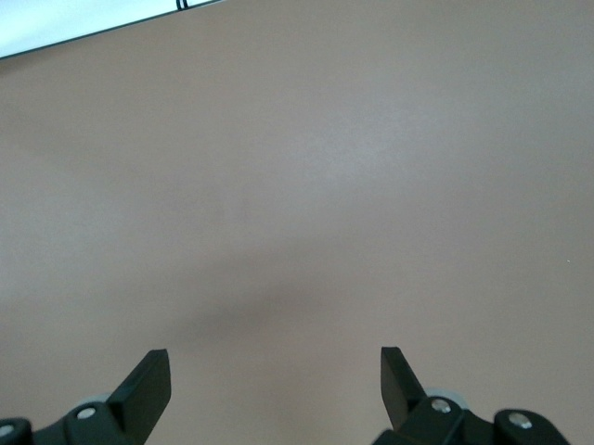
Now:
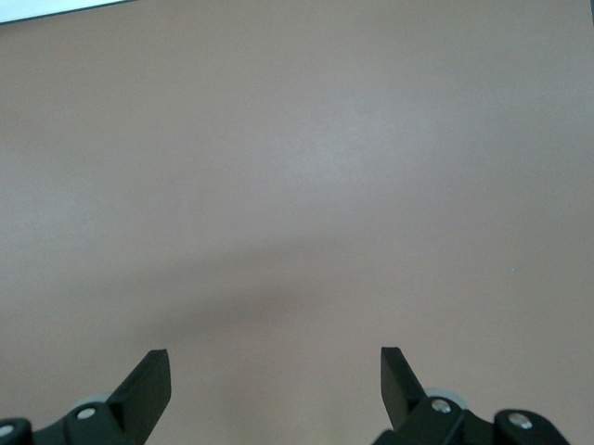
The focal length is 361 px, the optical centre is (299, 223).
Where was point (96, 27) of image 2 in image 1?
[137, 42]
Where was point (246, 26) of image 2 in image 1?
[284, 30]
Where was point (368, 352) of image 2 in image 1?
[422, 352]
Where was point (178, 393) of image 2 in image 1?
[232, 400]
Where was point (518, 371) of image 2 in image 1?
[581, 366]
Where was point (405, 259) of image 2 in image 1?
[455, 255]
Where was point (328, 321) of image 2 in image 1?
[379, 321]
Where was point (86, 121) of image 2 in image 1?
[131, 135]
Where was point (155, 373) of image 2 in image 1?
on the gripper
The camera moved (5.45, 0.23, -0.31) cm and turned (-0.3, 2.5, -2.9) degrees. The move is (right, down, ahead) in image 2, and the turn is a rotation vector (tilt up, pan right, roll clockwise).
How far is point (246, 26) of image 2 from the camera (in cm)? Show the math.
Same point in image 1: (284, 30)
Lens distortion: small
Corrected for the turn = (284, 30) rotated by (0.3, -2.5, 2.9) degrees = (278, 26)
Parallax in x = 278 - 246 = 32 px
Pixels from centre = 278 - 299 = -21 px
Depth = (focal length × move right - pixels from centre × move ahead) / parallax = (361 × 5.45 - (-21) × (-0.31)) / 32 = (1967.45 - 6.51) / 32 = 1960.94 / 32 = 61.3 cm
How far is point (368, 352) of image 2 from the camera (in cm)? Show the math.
Same point in image 1: (422, 352)
Lens distortion: small
Corrected for the turn = (422, 352) rotated by (0.3, -2.5, 2.9) degrees = (398, 354)
Parallax in x = 398 - 368 = 30 px
Pixels from centre = 398 - 299 = 99 px
Depth = (focal length × move right - pixels from centre × move ahead) / parallax = (361 × 5.45 - 99 × (-0.31)) / 30 = (1967.45 - (-30.69)) / 30 = 1998.14 / 30 = 66.6 cm
